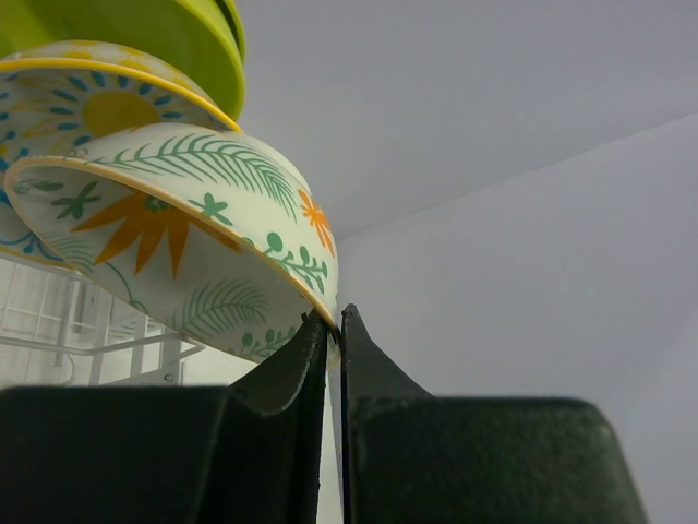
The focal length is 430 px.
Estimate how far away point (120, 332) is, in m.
0.430
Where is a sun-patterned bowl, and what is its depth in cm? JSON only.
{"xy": [76, 110], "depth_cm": 14.3}
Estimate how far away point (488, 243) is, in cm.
89.0
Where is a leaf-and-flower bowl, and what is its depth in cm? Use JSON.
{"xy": [185, 251], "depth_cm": 18.1}
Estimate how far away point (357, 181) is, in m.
0.839
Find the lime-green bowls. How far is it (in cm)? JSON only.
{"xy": [163, 33], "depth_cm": 19.4}
